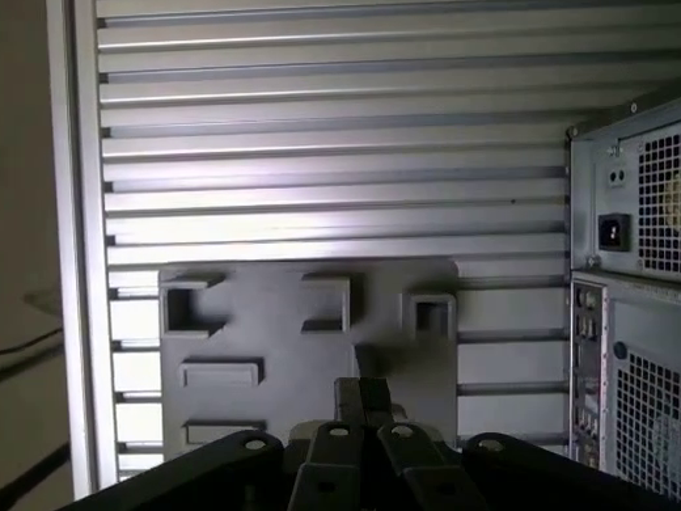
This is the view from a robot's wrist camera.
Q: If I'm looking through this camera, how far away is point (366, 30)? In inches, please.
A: ~14.5 in
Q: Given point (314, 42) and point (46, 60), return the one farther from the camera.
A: Point (46, 60)
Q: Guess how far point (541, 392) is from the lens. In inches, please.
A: ~15.1 in
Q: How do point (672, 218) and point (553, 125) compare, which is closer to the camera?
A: Point (672, 218)
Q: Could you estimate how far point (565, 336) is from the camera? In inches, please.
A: ~15.1 in
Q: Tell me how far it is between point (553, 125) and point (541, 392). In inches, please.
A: ~7.6 in
